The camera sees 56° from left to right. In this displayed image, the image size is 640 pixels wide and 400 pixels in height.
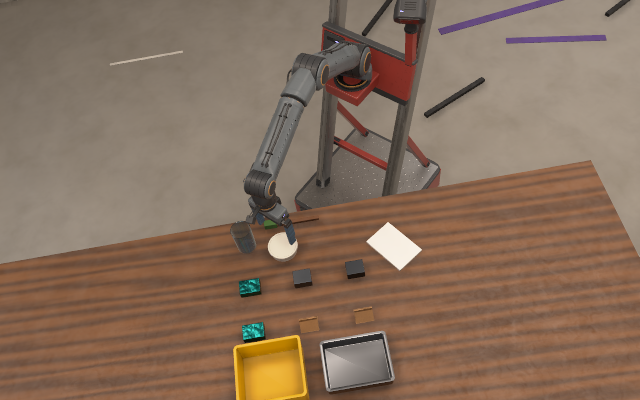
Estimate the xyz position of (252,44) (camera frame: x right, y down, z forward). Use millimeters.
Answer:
(-452, -1040, 4014)

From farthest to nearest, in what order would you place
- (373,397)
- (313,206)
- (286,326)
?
(313,206)
(286,326)
(373,397)

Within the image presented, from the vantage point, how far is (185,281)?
208.5 cm

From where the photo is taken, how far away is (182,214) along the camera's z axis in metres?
3.314

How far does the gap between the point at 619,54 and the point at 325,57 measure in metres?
2.482

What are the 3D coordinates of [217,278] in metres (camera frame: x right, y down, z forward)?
(-0.355, 0.272, 2.078)

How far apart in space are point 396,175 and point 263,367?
116.9 cm

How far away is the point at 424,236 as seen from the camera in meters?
2.085

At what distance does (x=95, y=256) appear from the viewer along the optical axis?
2.179m

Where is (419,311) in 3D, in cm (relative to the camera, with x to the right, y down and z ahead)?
(32.1, 36.0, 193.7)

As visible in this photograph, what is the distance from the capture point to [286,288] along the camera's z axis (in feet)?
6.661

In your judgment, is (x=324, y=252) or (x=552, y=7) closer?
(x=324, y=252)

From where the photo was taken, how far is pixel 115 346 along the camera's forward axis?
197.9 cm

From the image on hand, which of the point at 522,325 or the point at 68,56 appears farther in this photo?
the point at 68,56

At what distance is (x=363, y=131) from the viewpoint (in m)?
3.169

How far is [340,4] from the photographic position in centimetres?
237.8

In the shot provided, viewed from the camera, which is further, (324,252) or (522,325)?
(324,252)

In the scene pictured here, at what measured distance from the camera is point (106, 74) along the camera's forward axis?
4001mm

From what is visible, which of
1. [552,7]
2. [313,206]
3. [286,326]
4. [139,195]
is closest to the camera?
[286,326]

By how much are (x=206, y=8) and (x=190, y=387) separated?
3114 mm

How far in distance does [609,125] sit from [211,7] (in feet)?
8.963

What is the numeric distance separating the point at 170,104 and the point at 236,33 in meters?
0.719

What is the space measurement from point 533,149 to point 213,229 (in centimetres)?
196.4
